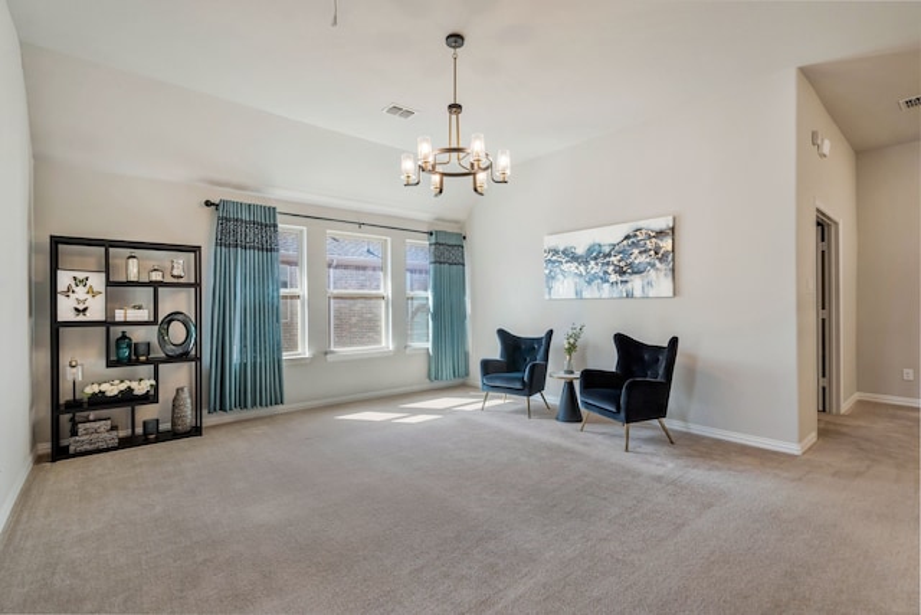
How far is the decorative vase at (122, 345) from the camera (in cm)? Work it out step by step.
Edges: (123, 330), (123, 363)
Physical span ≈ 29.9 cm
Apparent span = 363 - 330 = 33 px
Focal length ≈ 460 px
Depth = focal length * physical span / apparent span = 460 * 29.9 / 33 = 416.8 cm
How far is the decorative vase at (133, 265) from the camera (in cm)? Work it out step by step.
Edges: (132, 253), (132, 281)
Physical span ≈ 25.7 cm
Apparent span = 281 - 253 = 28 px
Depth = focal length * physical span / apparent span = 460 * 25.7 / 28 = 422.2 cm
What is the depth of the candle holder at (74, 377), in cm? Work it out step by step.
Edges: (74, 358), (74, 402)
Physical span ≈ 38.2 cm
Apparent span = 402 - 358 = 44 px
Depth = focal length * physical span / apparent span = 460 * 38.2 / 44 = 399.4 cm
